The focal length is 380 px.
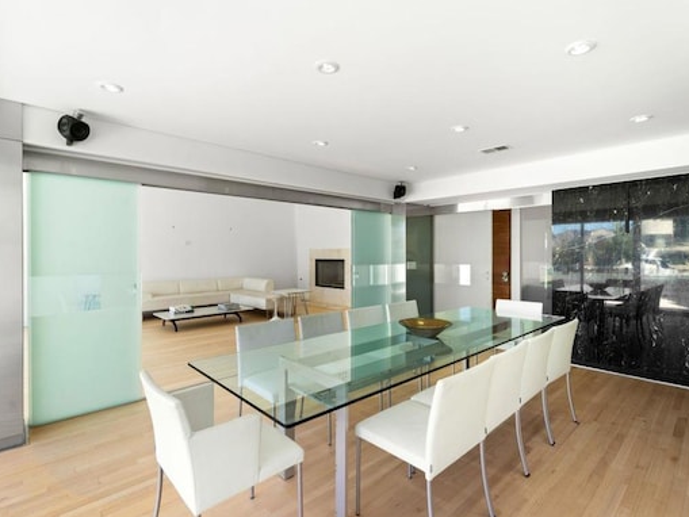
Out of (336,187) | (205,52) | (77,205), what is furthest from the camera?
(336,187)

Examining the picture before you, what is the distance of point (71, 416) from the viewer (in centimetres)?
307

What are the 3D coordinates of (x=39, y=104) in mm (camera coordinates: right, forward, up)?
(-2101, 2670, 1064)

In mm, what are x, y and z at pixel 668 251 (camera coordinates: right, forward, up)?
(3174, 3556, 74)

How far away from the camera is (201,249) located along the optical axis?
28.3 feet

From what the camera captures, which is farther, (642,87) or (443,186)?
(443,186)

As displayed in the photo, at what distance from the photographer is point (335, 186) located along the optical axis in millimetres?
4646

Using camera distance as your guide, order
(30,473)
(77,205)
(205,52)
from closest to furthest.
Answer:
(205,52)
(30,473)
(77,205)

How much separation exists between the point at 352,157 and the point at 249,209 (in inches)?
234

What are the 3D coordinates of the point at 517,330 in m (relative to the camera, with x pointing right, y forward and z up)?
(1.45, 3.07, -0.60)

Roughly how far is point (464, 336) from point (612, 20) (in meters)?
2.12

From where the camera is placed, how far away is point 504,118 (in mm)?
2773

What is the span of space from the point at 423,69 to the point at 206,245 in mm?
7594

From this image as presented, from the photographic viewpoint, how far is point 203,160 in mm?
3519

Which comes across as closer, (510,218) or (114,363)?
(114,363)

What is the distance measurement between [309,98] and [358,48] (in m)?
0.69

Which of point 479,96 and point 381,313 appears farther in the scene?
point 381,313

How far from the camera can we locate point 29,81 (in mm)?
2314

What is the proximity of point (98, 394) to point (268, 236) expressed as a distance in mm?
6809

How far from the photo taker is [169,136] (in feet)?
10.9

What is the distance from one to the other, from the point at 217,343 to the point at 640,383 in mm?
5139

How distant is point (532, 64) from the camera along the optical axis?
1.97 metres

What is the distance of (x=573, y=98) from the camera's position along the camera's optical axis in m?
2.38
